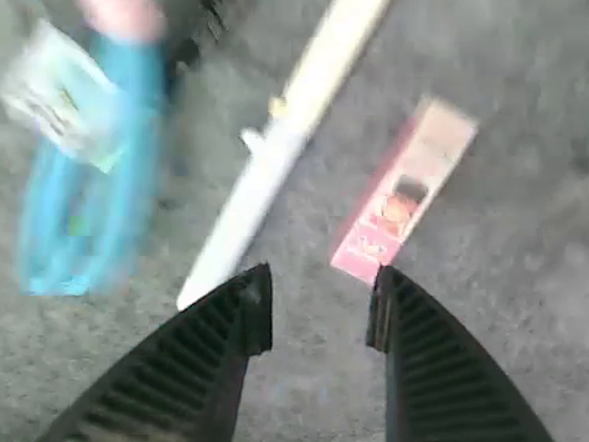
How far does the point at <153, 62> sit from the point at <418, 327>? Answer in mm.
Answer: That's roughly 109 mm.
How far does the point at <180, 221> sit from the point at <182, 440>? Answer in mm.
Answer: That's roughly 110 mm.
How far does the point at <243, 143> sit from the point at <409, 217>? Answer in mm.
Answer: That's roughly 57 mm.
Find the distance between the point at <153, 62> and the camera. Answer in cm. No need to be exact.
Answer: The point at <153, 62> sits about 17 cm away.
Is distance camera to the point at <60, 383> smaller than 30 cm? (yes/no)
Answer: yes
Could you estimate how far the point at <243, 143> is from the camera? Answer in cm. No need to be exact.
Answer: Roughly 18 cm from the viewpoint.
